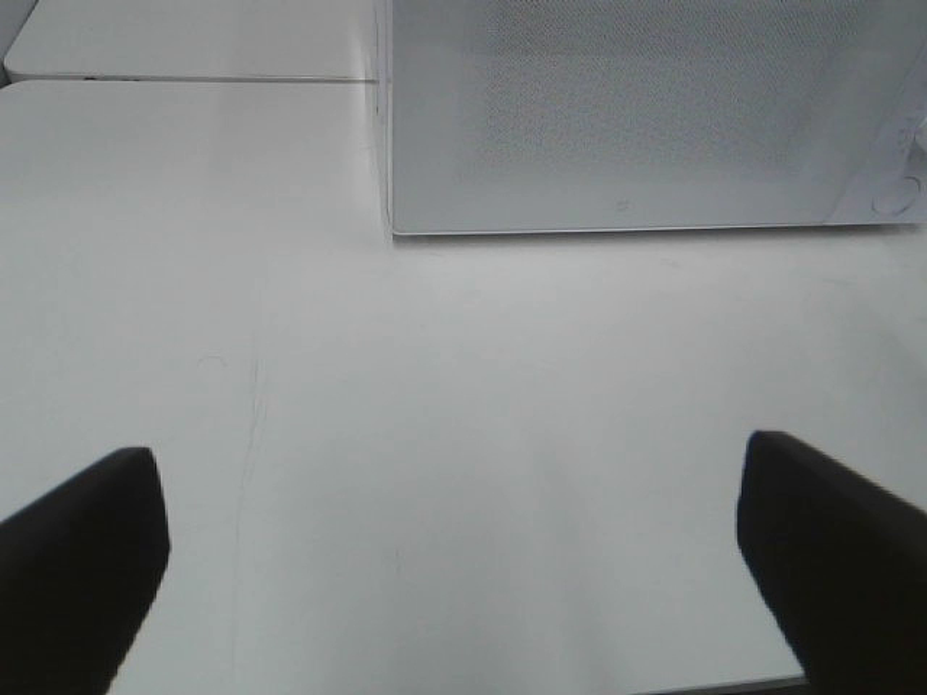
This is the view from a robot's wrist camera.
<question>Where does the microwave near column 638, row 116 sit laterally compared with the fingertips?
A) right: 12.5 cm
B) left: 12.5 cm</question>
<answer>A</answer>
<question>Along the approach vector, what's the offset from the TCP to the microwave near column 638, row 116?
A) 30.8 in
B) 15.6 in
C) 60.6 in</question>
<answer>B</answer>
